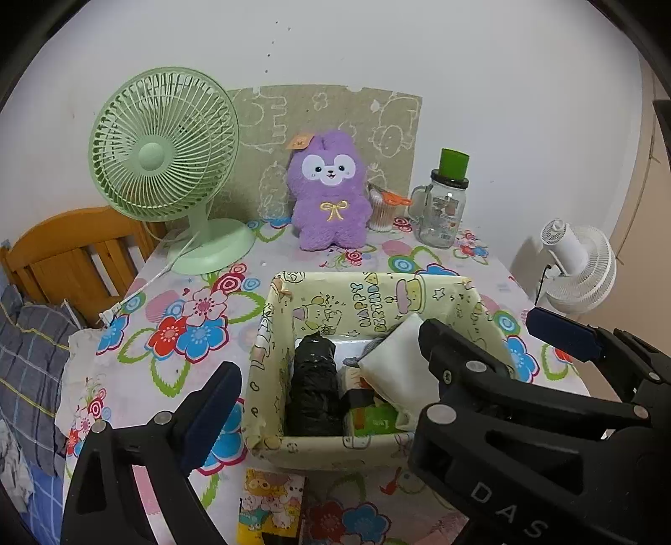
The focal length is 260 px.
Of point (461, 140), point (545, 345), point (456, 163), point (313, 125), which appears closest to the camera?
point (545, 345)

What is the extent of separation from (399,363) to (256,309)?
0.21 metres

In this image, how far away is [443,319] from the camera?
10.49 inches

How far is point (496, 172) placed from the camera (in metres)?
0.51

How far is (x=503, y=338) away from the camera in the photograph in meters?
0.18

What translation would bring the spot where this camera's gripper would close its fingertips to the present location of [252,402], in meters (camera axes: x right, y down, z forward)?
(-0.051, 0.031, 0.008)

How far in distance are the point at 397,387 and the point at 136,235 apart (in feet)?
1.96

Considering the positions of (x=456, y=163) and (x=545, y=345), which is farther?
(x=456, y=163)

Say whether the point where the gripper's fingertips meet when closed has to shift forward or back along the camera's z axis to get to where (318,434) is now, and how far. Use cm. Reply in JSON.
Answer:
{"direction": "forward", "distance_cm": 5.1}

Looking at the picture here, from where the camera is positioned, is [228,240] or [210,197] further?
[228,240]

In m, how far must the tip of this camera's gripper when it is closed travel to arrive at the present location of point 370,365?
0.09

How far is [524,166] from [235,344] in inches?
29.91

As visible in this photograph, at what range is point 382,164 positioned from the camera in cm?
48.2

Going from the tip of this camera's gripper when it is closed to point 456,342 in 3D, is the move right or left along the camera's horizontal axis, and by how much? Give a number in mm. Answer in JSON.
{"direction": "right", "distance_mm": 44}

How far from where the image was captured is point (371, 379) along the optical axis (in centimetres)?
20.8

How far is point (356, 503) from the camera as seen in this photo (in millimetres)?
164

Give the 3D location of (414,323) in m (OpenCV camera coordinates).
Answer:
(0.066, 0.027, 0.218)

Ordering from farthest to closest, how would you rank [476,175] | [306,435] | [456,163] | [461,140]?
1. [476,175]
2. [461,140]
3. [456,163]
4. [306,435]

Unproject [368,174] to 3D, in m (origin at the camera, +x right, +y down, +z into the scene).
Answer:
(0.062, -0.247, 0.493)

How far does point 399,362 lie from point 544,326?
0.12m

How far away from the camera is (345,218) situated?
1.346 ft

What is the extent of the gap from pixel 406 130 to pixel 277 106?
0.26m

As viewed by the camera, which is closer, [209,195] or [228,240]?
[209,195]

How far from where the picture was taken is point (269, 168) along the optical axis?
45.6 cm

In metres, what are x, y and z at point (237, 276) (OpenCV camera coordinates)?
(-0.156, -0.026, 0.379)

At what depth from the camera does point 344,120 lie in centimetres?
41.3

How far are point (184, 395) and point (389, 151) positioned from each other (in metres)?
0.54
